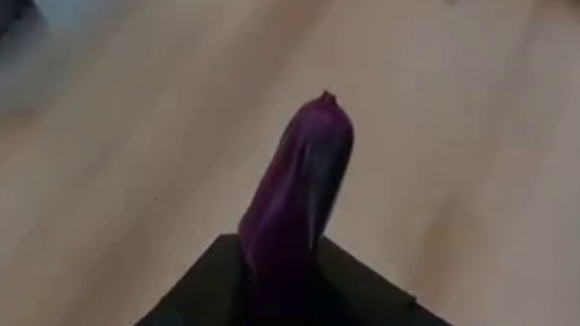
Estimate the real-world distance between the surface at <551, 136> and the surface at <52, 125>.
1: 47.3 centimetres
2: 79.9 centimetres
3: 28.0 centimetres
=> 3
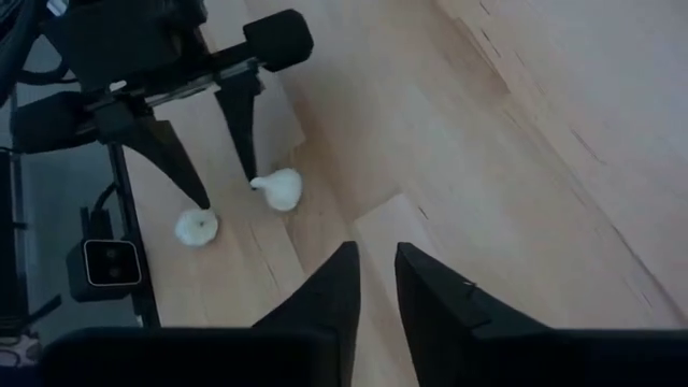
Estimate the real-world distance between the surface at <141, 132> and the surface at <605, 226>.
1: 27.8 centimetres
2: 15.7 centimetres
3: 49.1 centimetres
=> 1
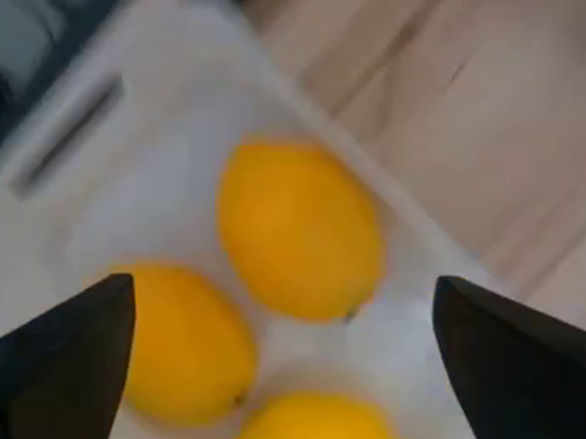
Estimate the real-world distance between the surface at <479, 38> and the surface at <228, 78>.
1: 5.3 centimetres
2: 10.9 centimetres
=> 2
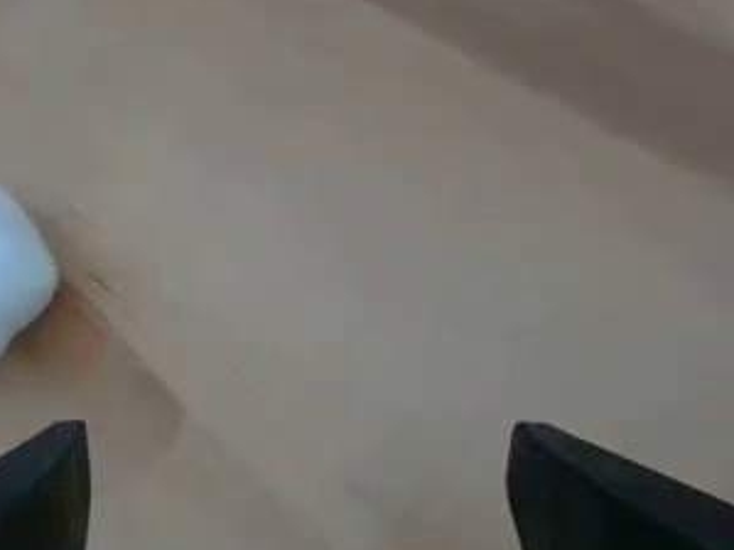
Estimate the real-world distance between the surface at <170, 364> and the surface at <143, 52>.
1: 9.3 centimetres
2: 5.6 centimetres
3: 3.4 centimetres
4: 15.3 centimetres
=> 1
